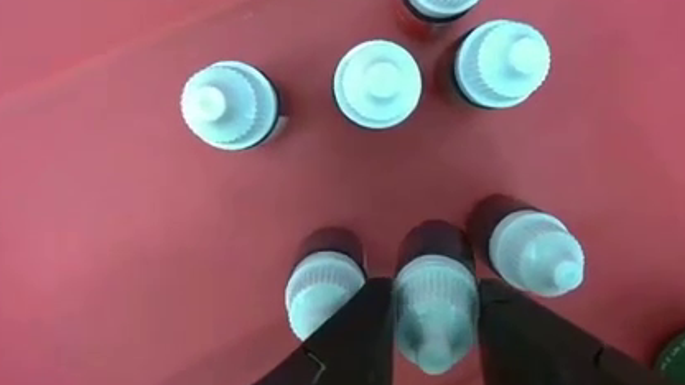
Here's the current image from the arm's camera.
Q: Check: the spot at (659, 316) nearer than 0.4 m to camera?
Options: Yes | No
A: Yes
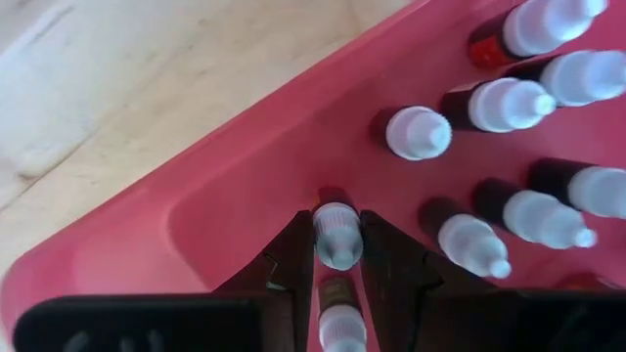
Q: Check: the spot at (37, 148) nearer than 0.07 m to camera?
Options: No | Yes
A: No
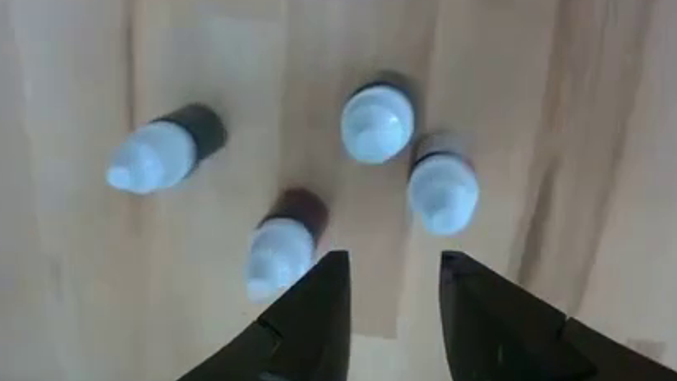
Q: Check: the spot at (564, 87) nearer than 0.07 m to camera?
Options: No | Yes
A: No
